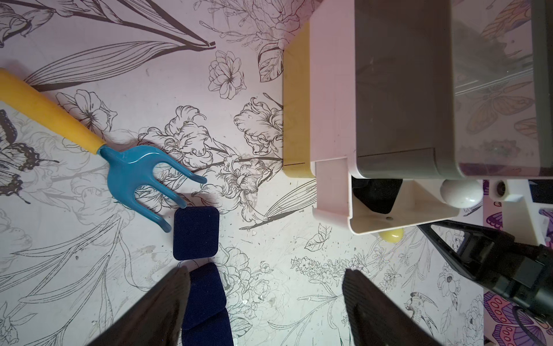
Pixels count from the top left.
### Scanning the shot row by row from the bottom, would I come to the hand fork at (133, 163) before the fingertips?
no

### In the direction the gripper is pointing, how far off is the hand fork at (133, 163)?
~14.5 cm

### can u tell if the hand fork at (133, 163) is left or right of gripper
left

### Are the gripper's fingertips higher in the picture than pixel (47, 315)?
yes

